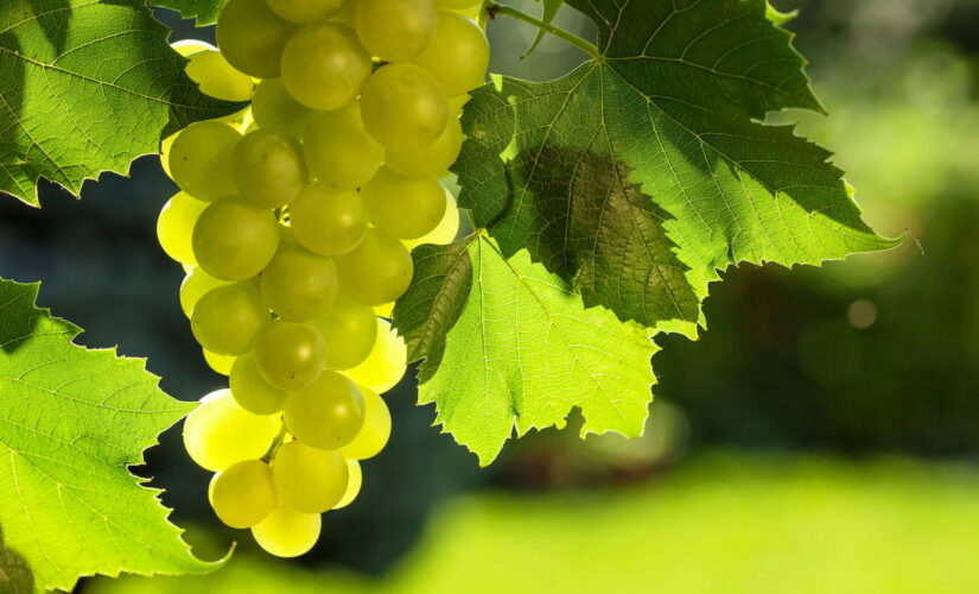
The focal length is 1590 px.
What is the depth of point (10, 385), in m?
0.341
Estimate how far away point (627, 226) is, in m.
0.348
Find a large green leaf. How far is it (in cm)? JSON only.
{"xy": [517, 348], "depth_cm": 39.1}
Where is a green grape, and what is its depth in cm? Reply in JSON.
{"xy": [226, 433], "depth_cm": 35.1}
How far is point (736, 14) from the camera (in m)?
0.321
